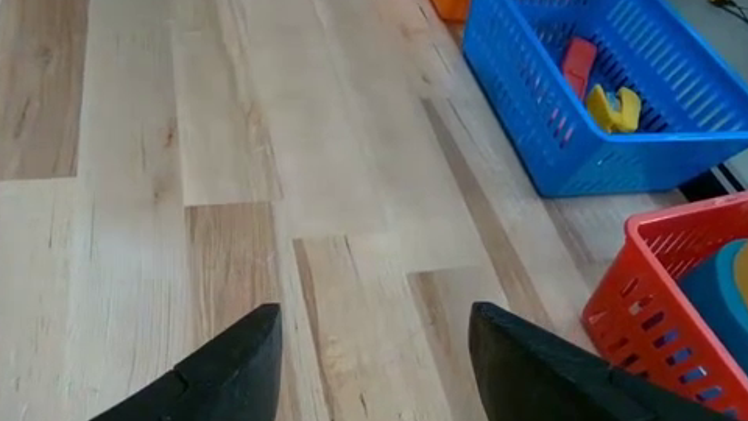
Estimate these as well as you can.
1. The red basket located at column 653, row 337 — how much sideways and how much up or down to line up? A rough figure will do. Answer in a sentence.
To point right at the red basket, I need to shift 4 inches right and 2 inches down.
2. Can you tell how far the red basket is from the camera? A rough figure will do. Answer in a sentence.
As far as I can tell, the red basket is 7 inches from the camera.
